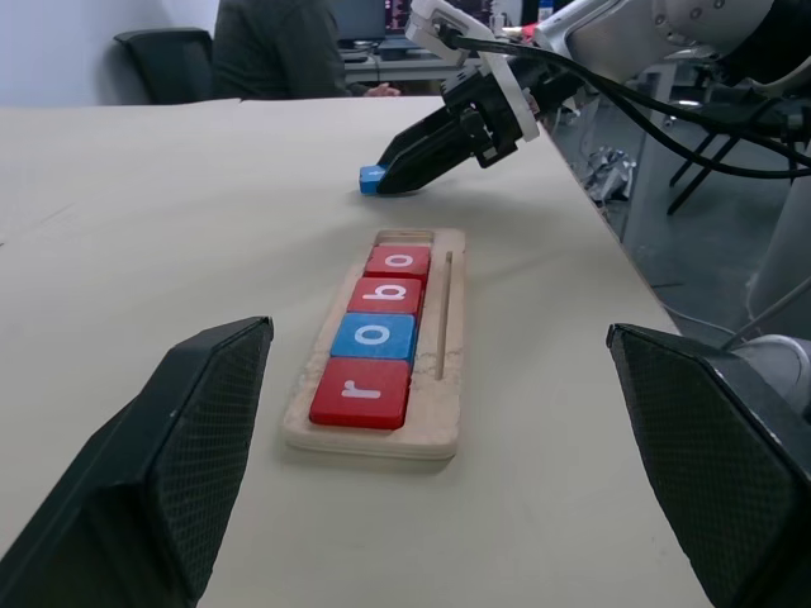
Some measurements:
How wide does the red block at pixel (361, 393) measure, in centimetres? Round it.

about 3 centimetres

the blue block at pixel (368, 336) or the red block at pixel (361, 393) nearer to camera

the red block

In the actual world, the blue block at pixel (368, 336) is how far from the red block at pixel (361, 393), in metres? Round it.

about 0.03 metres

